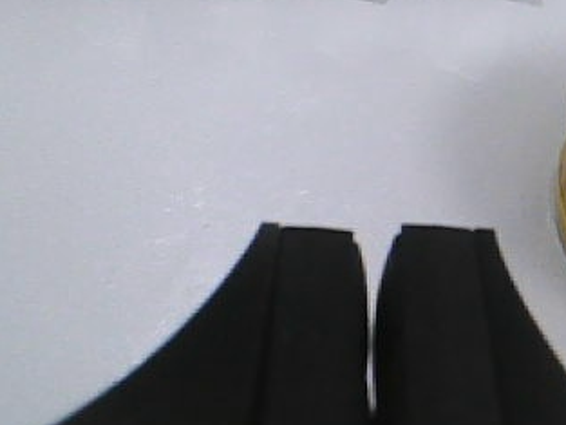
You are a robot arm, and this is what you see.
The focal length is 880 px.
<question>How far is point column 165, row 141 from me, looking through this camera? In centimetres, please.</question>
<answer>~56.3 centimetres</answer>
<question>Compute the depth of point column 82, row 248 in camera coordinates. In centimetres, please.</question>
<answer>~50.9 centimetres</answer>
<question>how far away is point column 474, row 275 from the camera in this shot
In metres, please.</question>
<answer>~0.104 metres</answer>
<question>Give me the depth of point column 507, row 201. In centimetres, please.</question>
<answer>~51.9 centimetres</answer>
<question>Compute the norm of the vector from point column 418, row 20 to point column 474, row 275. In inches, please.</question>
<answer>~22.2 inches</answer>
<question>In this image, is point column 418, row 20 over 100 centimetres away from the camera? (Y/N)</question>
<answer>N</answer>
